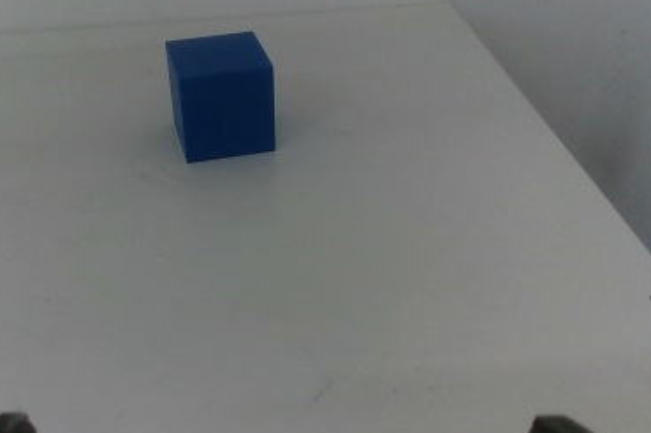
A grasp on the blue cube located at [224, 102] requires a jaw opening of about 54 millimeters.
